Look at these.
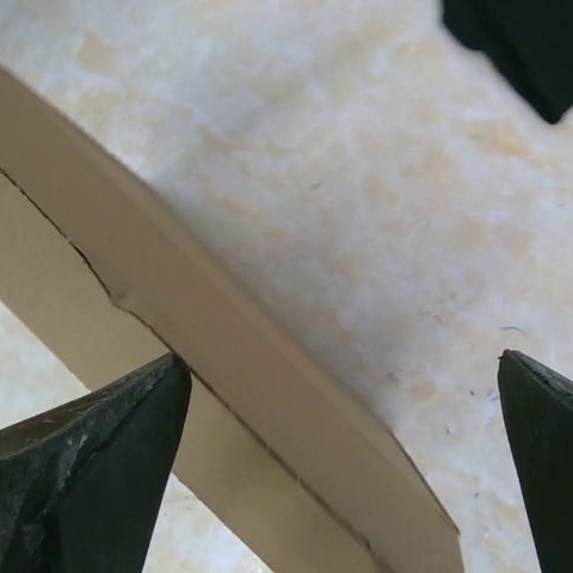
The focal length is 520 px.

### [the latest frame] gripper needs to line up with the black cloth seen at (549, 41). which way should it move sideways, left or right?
right

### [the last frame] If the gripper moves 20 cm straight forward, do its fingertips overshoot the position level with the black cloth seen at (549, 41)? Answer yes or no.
No

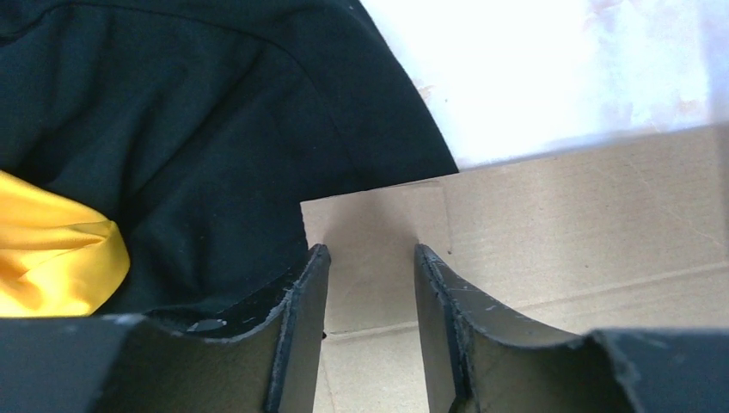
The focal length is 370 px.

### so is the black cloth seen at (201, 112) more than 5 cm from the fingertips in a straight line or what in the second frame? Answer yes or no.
Yes

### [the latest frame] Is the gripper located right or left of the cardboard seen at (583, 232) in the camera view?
left

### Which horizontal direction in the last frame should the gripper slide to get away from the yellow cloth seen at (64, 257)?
right

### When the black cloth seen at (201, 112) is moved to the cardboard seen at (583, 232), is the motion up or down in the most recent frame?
down

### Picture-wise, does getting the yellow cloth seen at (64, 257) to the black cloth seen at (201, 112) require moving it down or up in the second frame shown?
up

